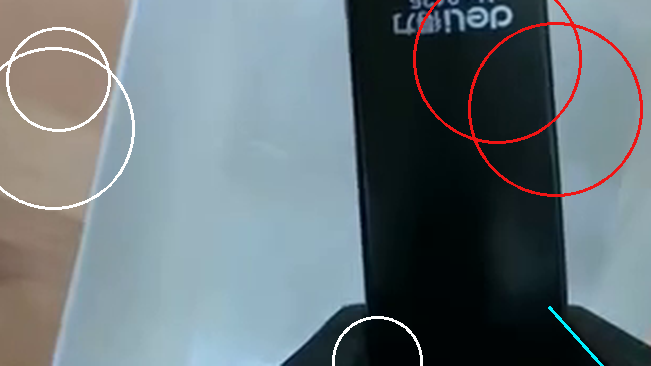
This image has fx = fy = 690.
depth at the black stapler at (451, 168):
9.8 cm
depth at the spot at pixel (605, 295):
21.2 cm
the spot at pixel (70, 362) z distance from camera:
23.6 cm
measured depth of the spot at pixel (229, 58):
23.6 cm
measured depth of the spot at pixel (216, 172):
23.4 cm
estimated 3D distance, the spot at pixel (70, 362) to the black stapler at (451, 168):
18.2 cm
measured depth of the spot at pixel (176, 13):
23.9 cm
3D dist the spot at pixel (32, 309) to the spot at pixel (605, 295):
18.8 cm
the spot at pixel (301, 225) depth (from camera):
22.9 cm
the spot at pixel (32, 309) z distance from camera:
23.9 cm
